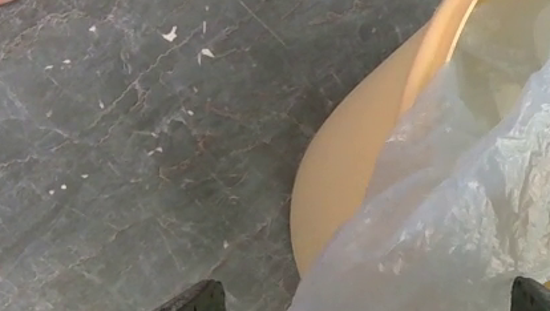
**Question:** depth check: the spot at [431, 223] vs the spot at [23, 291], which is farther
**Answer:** spot at [23, 291]

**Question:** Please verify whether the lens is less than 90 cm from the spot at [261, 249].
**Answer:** yes

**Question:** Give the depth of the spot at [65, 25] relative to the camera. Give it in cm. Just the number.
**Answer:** 38.8

